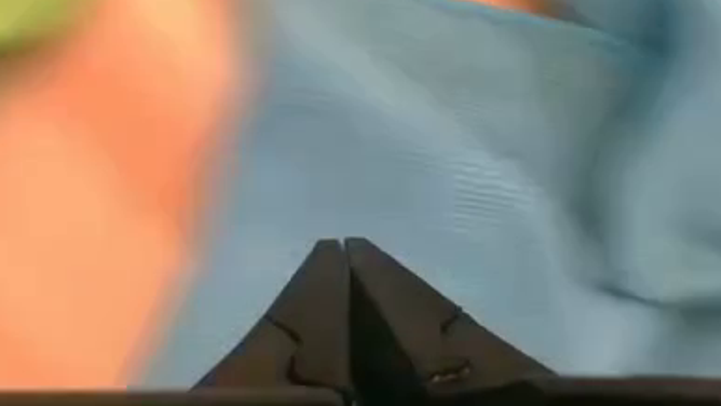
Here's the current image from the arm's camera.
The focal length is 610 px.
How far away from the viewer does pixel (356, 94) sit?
~168 millimetres
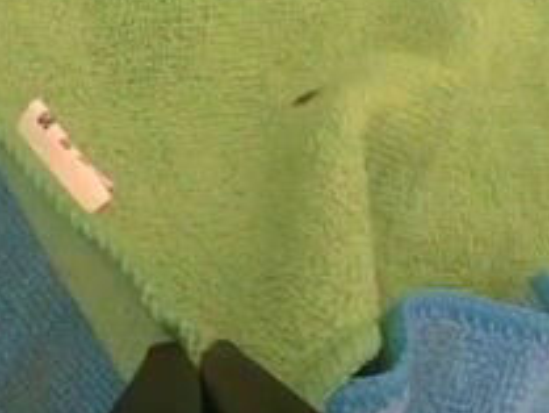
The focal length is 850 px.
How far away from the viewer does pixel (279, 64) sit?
~201 millimetres
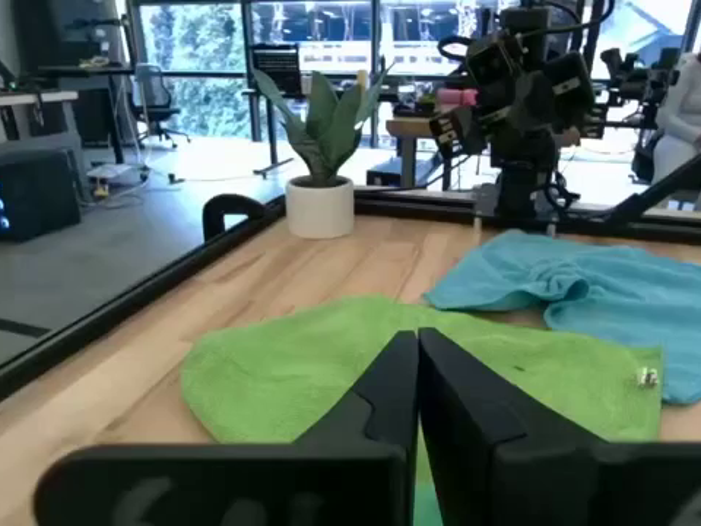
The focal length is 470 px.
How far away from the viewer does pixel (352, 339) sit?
~420 millimetres
